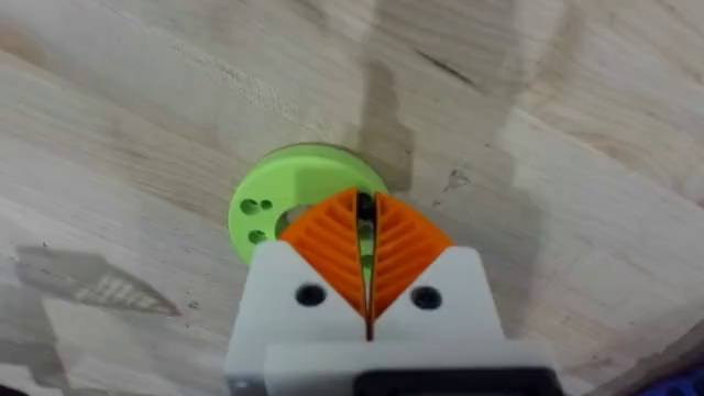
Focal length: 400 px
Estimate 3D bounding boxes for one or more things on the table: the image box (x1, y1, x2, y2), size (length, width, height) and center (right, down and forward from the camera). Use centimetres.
- green plastic disc: [229, 144, 387, 265]; [8.6, 4.2, 2.0]; [-3.1, -0.6, 21.0] cm

